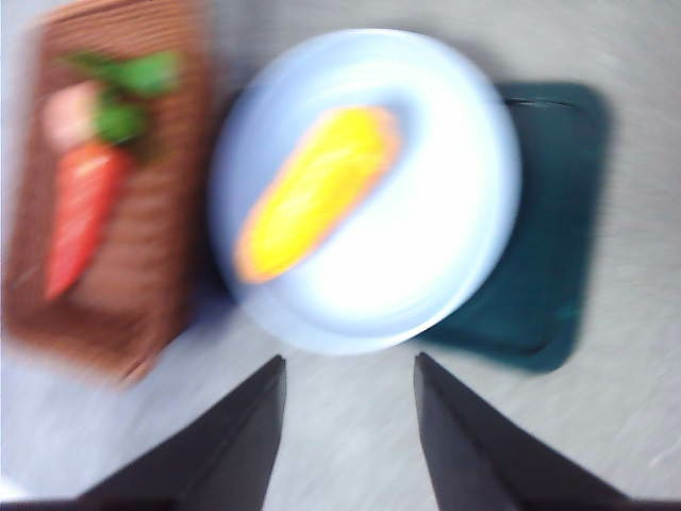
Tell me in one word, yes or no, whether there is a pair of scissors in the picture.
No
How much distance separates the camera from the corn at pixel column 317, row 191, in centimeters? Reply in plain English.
Measured from the camera, the corn at pixel column 317, row 191 is 28.1 centimetres away.
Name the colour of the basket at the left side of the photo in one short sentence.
The basket is brown.
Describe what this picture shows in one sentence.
A blurry view from above shows a gripper over a grey surface, with a yellow corn-like object on a pale round plate, a dark green tray partly beneath the plate, and a brown basket holding red, green and pinkish items.
